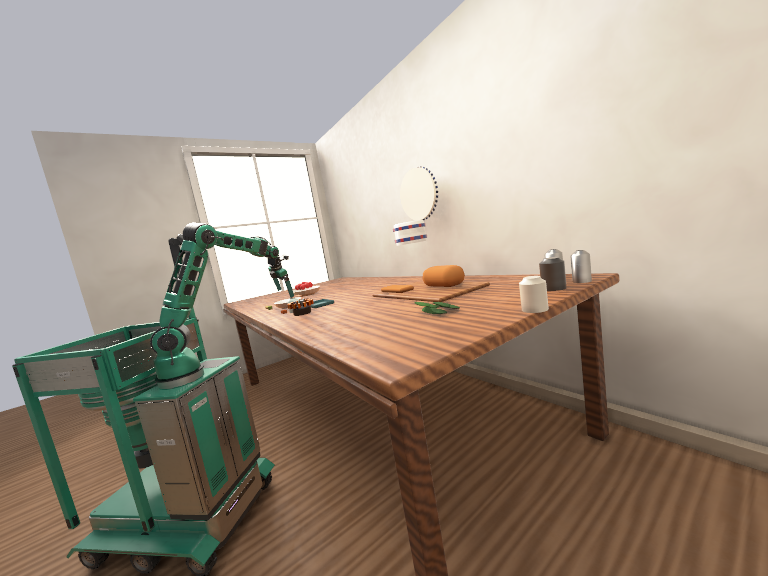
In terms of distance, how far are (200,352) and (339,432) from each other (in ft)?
3.430

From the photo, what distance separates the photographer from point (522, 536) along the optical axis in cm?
120.5

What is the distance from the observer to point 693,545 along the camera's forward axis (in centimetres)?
107.5

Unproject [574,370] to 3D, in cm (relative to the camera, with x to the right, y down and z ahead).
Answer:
(118.8, 51.5, 191.8)

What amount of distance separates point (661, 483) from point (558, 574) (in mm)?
672

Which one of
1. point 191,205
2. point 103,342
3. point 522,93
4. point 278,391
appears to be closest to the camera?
point 103,342

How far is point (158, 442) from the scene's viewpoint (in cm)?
123.4

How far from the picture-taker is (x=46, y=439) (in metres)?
1.285

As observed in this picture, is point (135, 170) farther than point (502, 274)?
Yes

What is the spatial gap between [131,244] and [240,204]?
1104 millimetres

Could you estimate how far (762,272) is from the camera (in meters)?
1.224

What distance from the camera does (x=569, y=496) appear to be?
1.341 m

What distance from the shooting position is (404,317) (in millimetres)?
1328

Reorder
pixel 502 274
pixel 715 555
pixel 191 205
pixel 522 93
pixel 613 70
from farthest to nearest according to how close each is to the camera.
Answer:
pixel 191 205
pixel 502 274
pixel 522 93
pixel 613 70
pixel 715 555

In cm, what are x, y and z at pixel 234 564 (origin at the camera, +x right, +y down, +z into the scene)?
(-62.8, 116.2, 129.2)

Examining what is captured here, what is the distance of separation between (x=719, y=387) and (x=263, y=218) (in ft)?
12.891

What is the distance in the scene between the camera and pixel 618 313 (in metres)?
1.658

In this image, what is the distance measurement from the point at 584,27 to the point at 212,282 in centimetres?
365.8

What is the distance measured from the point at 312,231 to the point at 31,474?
10.449ft

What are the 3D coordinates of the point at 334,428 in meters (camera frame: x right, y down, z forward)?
(-0.349, 0.989, 2.165)

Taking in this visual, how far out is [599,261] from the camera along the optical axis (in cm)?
167.7

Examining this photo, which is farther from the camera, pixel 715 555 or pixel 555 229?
pixel 555 229

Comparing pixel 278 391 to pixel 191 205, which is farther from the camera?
pixel 191 205
